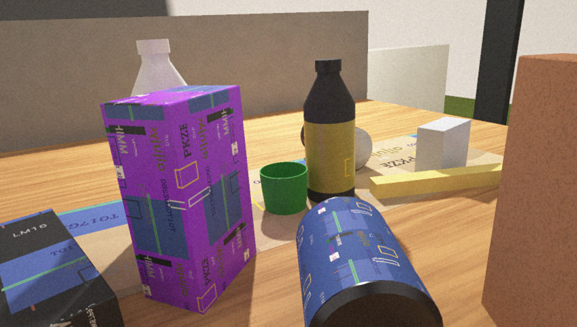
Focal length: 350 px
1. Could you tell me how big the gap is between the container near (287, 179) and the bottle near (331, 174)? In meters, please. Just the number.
0.005
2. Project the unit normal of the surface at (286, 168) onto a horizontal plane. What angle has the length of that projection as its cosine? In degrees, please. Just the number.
2
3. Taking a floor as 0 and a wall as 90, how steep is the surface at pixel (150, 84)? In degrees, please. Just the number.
62
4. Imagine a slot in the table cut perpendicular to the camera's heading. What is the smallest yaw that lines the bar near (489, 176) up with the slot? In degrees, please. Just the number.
9
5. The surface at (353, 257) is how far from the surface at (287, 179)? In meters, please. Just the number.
0.196
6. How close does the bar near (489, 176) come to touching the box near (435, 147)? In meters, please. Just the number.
0.004
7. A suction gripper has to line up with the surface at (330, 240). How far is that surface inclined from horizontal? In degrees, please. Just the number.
27
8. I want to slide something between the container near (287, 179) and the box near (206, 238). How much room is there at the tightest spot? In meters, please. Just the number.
0.073
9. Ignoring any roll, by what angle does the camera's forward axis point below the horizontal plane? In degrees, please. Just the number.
19
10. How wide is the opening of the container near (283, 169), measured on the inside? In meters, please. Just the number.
0.054
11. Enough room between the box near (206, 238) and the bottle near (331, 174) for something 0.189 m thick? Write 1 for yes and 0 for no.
0
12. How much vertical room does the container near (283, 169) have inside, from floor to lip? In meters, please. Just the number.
0.041
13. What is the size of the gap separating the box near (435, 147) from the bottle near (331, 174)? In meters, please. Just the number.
0.101
